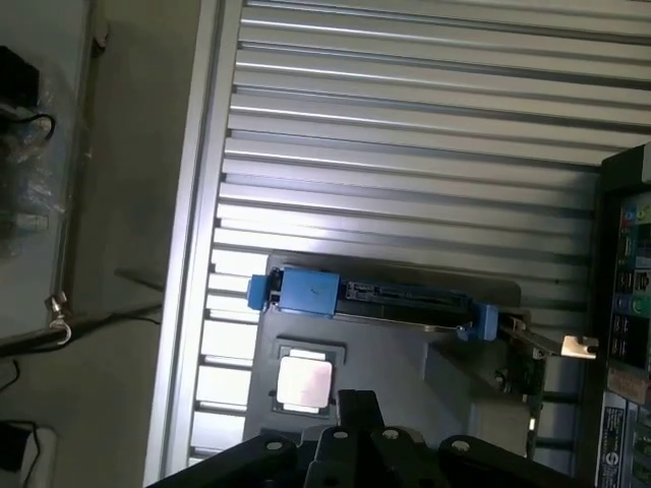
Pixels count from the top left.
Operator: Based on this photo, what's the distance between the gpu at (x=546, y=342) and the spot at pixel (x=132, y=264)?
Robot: Roughly 1.2 meters
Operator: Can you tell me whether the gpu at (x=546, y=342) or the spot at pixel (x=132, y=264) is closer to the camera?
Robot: The gpu at (x=546, y=342)
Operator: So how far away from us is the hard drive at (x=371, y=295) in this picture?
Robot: Roughly 0.2 meters
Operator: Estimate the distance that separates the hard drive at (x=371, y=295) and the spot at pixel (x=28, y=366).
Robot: Roughly 1.4 meters
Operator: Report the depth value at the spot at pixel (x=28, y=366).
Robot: Roughly 1.2 meters
